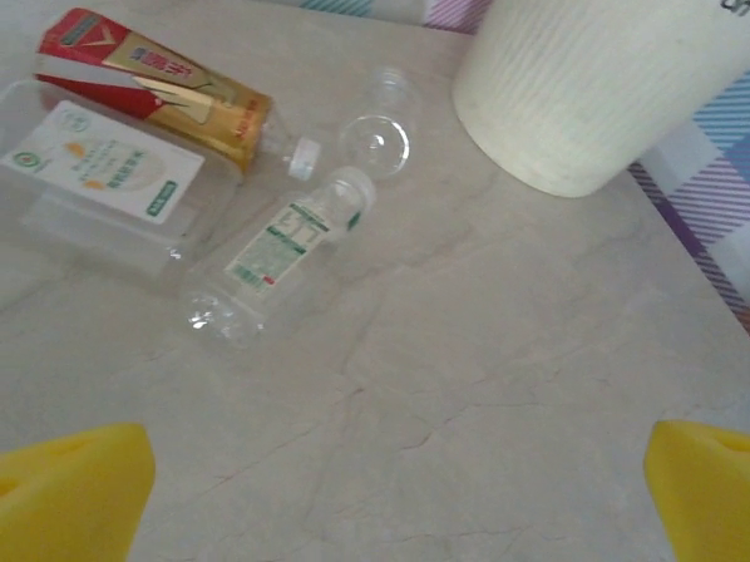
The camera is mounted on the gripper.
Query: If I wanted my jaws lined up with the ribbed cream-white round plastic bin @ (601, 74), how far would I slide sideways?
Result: right: 17.8cm
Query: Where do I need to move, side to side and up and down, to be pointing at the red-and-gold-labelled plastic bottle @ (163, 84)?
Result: left: 14.8cm, up: 3.7cm
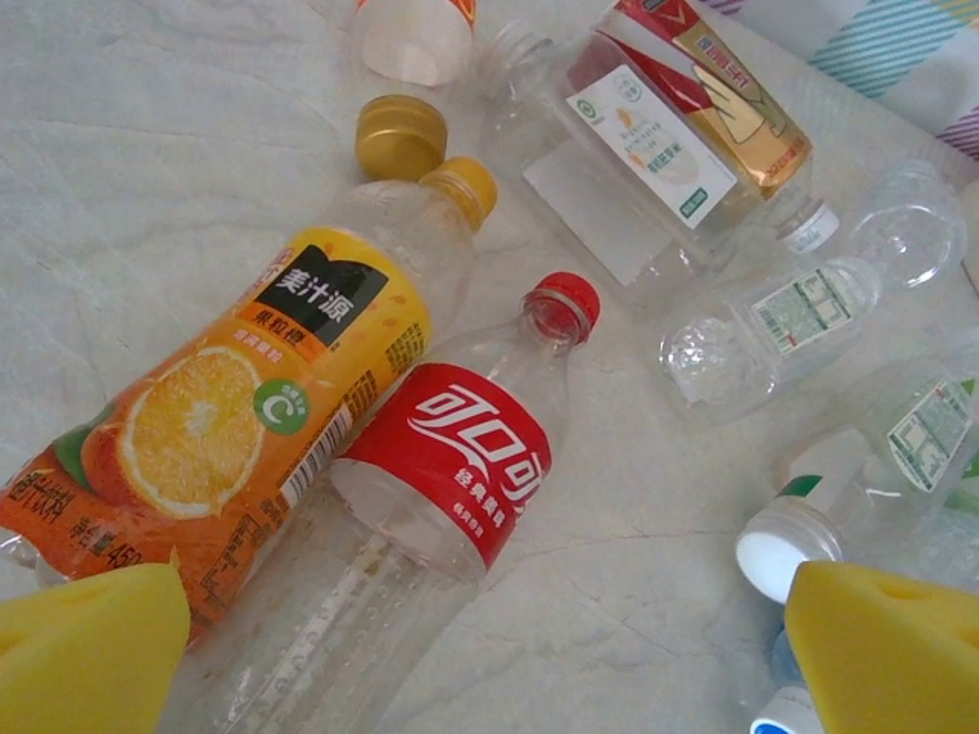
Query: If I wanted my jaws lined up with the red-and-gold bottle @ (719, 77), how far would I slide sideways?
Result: right: 13.0cm
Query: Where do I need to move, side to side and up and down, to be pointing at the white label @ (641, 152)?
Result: right: 7.9cm, up: 3.9cm
